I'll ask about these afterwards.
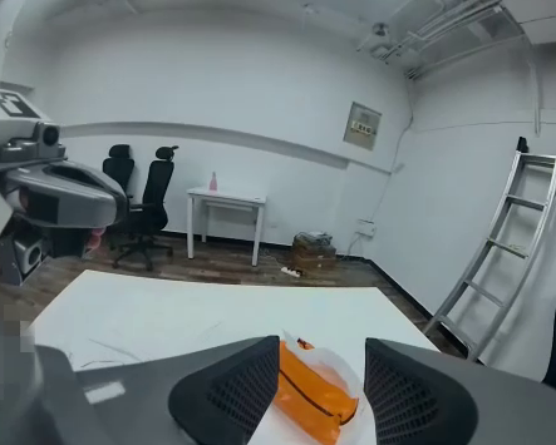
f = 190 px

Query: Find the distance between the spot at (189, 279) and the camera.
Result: 1.73 metres
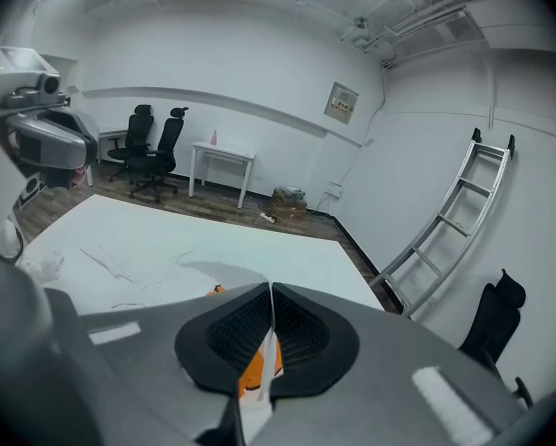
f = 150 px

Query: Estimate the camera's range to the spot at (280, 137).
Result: 1.98 metres
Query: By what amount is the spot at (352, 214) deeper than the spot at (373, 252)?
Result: 0.48 metres
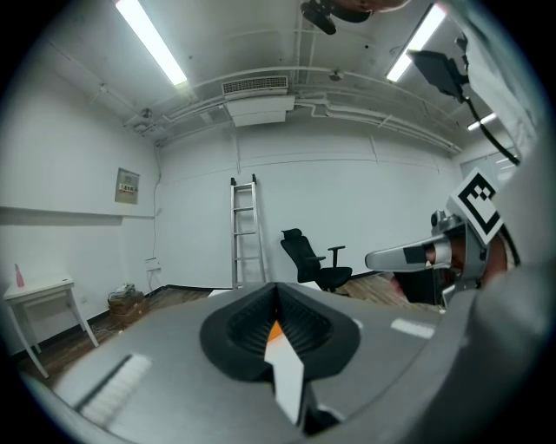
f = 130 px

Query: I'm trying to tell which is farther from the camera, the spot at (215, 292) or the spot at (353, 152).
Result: the spot at (353, 152)
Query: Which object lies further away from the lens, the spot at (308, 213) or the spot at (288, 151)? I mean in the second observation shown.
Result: the spot at (308, 213)
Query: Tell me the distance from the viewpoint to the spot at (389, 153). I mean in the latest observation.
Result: 1.86 metres
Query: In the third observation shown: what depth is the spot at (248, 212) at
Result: 1.89 metres
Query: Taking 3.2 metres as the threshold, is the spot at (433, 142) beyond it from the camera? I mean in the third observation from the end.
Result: nope
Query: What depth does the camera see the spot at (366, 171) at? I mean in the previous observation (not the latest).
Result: 1.92 metres
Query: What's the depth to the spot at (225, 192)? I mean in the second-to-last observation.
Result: 2.32 metres
